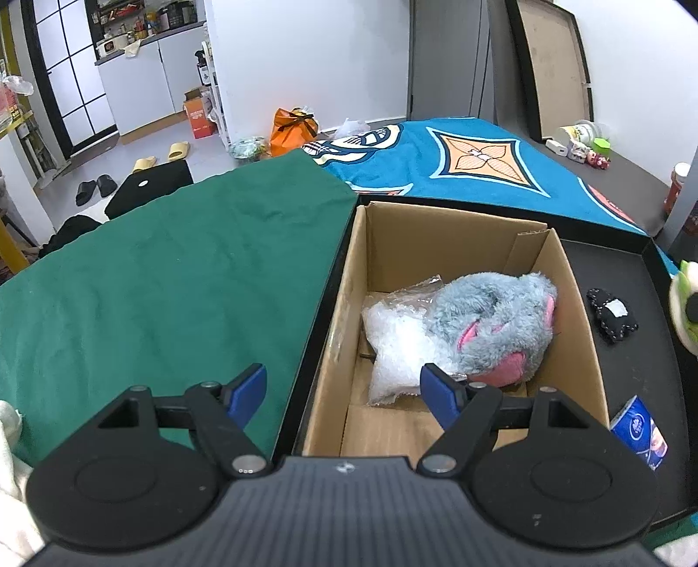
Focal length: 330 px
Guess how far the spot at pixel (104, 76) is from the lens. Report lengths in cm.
I'd say 135.2 centimeters.
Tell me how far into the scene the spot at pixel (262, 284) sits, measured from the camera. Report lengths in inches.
About 12.0 inches.
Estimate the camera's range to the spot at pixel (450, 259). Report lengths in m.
0.235 meters.
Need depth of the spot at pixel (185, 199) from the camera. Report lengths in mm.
I'd estimate 412 millimeters.
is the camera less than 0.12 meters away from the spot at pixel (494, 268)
no
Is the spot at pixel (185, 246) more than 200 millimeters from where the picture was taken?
yes
